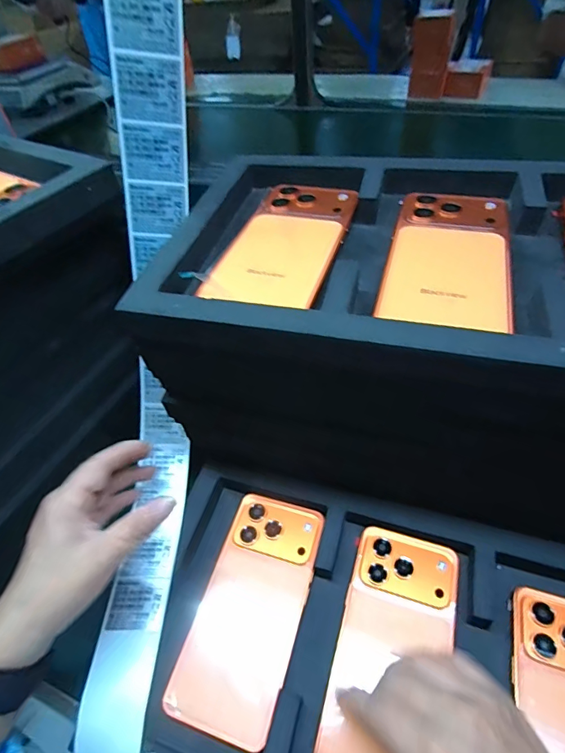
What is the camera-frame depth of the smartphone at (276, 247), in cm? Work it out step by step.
Edges: (196, 295), (357, 194)
Actual size parallel to the image plane ~ 13.6 cm
Size in pixels = sqrt((357 - 196)**2 + (295 - 194)**2) = 190 px
Focal length ~ 420 px
Depth = focal length * actual size / size in pixels = 420 * 13.6 / 190 = 30.1 cm
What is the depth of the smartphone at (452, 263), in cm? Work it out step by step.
Edges: (373, 311), (513, 311)
Actual size parallel to the image plane ~ 9.3 cm
Size in pixels = 513 - 373 = 140 px
Depth = focal length * actual size / size in pixels = 420 * 9.3 / 140 = 27.9 cm
